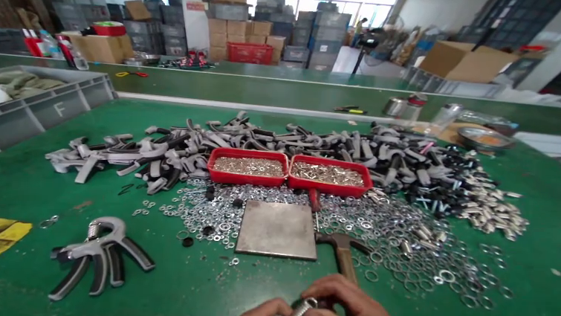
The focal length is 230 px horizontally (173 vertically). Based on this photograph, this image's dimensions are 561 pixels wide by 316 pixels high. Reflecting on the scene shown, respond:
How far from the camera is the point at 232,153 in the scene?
633mm

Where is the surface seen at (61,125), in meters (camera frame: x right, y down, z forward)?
(-0.767, -0.151, 0.748)

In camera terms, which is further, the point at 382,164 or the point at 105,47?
the point at 105,47

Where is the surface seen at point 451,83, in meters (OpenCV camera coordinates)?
(1.136, -0.663, 1.631)

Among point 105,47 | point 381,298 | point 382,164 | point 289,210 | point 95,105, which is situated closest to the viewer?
point 381,298

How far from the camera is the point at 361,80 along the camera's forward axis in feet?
8.32

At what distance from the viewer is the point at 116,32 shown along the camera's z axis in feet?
4.61

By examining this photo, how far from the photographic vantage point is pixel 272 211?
517 millimetres

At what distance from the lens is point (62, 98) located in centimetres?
74.9

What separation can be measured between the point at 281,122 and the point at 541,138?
1.17 m

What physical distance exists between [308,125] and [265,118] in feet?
0.63

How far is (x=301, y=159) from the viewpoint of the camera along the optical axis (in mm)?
657

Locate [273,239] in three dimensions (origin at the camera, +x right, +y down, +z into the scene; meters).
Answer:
(-0.016, 0.211, 0.451)

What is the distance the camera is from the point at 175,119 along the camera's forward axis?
0.87 meters

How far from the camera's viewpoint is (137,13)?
3.57m

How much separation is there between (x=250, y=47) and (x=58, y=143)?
3.50 metres

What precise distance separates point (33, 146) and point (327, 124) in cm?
103.3

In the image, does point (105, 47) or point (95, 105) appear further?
point (105, 47)

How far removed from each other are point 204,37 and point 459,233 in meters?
4.53

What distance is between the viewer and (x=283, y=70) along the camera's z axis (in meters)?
4.00

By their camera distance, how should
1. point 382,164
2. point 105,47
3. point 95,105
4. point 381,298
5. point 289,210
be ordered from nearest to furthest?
point 381,298 < point 289,210 < point 382,164 < point 95,105 < point 105,47

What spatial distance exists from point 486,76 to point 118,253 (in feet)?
7.45

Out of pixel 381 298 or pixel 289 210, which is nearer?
pixel 381 298
